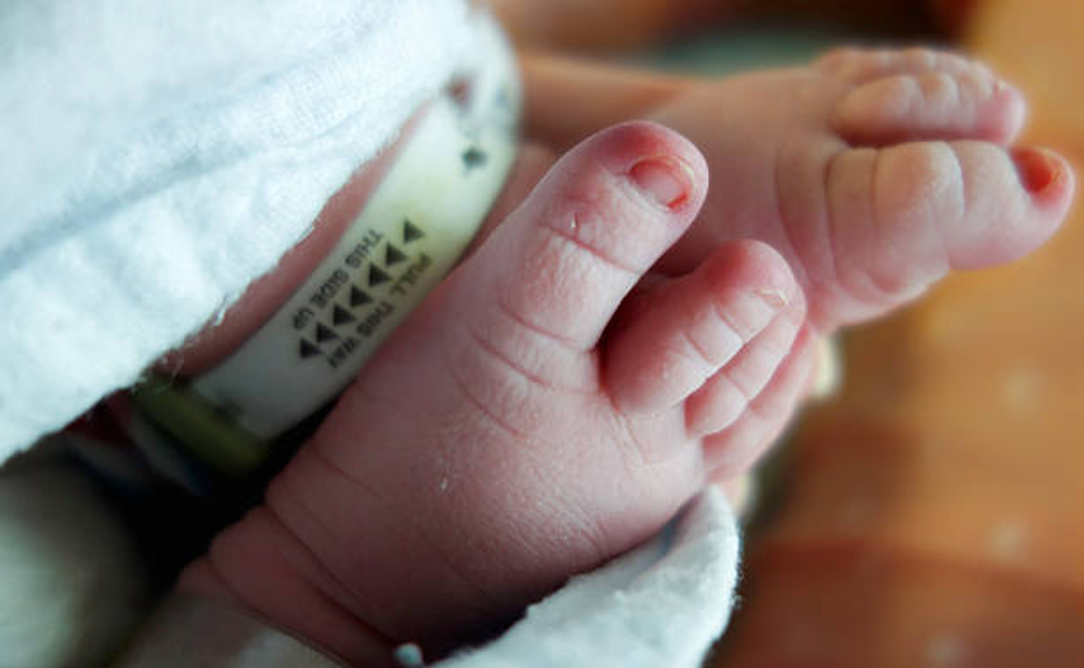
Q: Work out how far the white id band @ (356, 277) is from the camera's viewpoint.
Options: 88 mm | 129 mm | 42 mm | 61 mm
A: 129 mm
